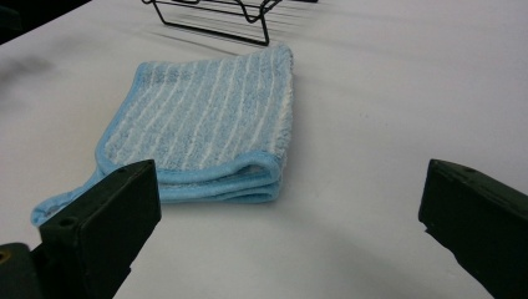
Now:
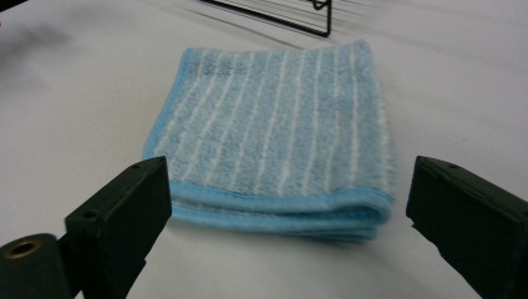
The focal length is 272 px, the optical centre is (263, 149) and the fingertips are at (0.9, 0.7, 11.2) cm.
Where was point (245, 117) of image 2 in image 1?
[183, 112]
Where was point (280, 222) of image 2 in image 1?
[201, 189]
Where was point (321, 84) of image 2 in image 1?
[248, 81]
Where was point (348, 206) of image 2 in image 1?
[243, 167]
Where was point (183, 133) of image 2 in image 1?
[131, 129]
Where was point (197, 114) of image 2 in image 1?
[145, 113]
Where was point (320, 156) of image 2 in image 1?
[236, 135]
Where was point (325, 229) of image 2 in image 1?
[233, 191]
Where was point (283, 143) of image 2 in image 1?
[210, 129]
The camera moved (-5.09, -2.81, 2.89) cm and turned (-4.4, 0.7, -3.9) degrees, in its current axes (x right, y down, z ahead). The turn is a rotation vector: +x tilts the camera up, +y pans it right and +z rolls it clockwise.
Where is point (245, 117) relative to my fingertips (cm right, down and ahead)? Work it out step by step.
In image 1: (183, 112)
Lens distortion: small
Corrected for the turn = (183, 112) rotated by (4.4, -0.7, 3.9) degrees = (182, 85)
Parallax in x = 182 - 245 = -63 px
Pixels from centre = 182 - 263 = -81 px
Depth = (focal length · move right - pixels from centre · move ahead) / parallax = (272 · (-5.09) - (-81) · 2.89) / (-63) = (-1384.48 - (-234.09)) / (-63) = -1150.39 / (-63) = 18.3 cm
Right of the camera = (x - centre x) · depth / focal length = (245 - 263) · 18.3 / 272 = -1.2 cm
Down from the camera = (y - centre y) · depth / focal length = (117 - 149) · 18.3 / 272 = -2.2 cm
Offset = (right, down, depth) - fingertips = (-1.2, -2.2, 18.3) - (0.9, 0.7, 11.2) = (-2.1, -2.9, 7.1) cm
Between the fingers? no
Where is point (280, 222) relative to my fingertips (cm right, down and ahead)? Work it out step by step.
In image 1: (201, 189)
Lens distortion: small
Corrected for the turn = (201, 189) rotated by (4.4, -0.7, 3.9) degrees = (196, 164)
Parallax in x = 196 - 280 = -84 px
Pixels from centre = 196 - 263 = -67 px
Depth = (focal length · move right - pixels from centre · move ahead) / parallax = (272 · (-5.09) - (-67) · 2.89) / (-84) = (-1384.48 - (-193.63)) / (-84) = -1190.85 / (-84) = 14.2 cm
Right of the camera = (x - centre x) · depth / focal length = (280 - 263) · 14.2 / 272 = 0.9 cm
Down from the camera = (y - centre y) · depth / focal length = (222 - 149) · 14.2 / 272 = 3.8 cm
Offset = (right, down, depth) - fingertips = (0.9, 3.8, 14.2) - (0.9, 0.7, 11.2) = (0.0, 3.1, 3.0) cm
Between the fingers? no
